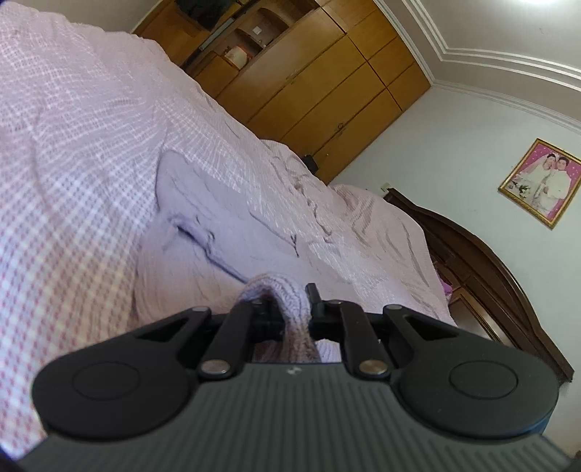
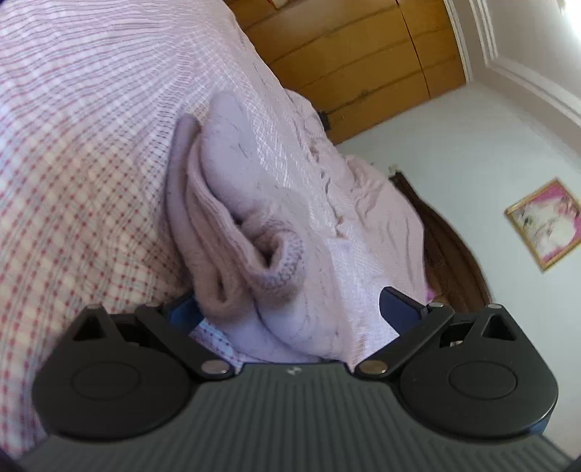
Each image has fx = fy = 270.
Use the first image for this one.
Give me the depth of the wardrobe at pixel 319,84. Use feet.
Its depth is about 9 ft.
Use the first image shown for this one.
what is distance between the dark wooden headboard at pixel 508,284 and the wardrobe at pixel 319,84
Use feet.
I'd say 9 ft.
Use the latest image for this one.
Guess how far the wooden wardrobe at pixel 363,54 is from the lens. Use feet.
Around 8 ft.
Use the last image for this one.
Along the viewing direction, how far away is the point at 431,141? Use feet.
It's roughly 8 ft from the lens.
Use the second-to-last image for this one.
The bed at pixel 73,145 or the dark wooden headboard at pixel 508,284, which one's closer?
It looks like the bed is nearer.
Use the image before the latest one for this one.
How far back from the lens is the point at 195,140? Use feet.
About 2 ft.
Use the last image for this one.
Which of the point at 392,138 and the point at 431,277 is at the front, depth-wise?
I'd say the point at 431,277.
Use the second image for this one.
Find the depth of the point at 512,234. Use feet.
The camera is 5 ft from the point at 512,234.
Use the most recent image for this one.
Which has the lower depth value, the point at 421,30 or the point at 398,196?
The point at 398,196, I think.
